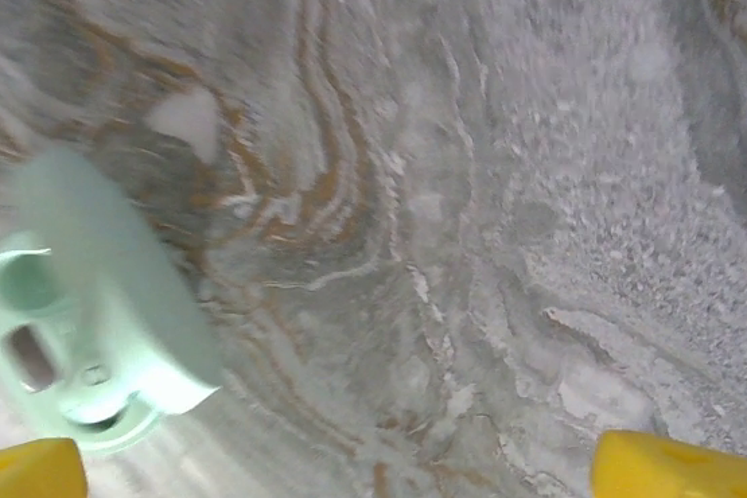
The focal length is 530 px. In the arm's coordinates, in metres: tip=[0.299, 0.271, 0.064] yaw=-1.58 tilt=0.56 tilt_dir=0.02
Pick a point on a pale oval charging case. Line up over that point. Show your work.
Pale oval charging case: pixel (102, 388)
Spot straight below the gripper: (341, 415)
Gap right in the image ≈ -0.053 m
Gap up in the image ≈ 0.011 m
Image right, in the arm's axes = (cos(yaw), sin(yaw)) = (cos(-1.58), sin(-1.58)) = (-0.009, -1.000)
Image up, in the arm's axes = (-sin(yaw), cos(yaw)) = (1.000, -0.009)
Move = gap right × image right + gap up × image up = -0.053 × (-0.009, -1.000) + 0.011 × (1.000, -0.009) = (0.011, 0.053) m
New position = tip + move = (0.299, 0.271) + (0.011, 0.053) = (0.310, 0.324) m
Length of the move = √(0.011² + 0.053²) = 0.054 m
Already lined up (within 0.02 m)? 0.054 ≥ 0.02, so no
